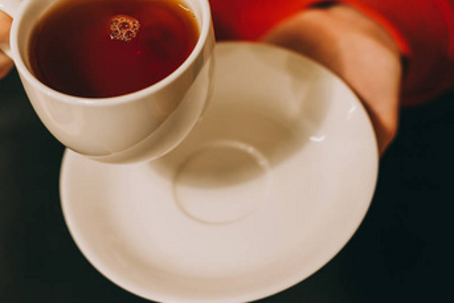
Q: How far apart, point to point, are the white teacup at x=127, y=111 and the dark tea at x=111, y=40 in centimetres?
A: Roughly 5.5 centimetres
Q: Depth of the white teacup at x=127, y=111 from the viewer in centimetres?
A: Roughly 36.6 centimetres
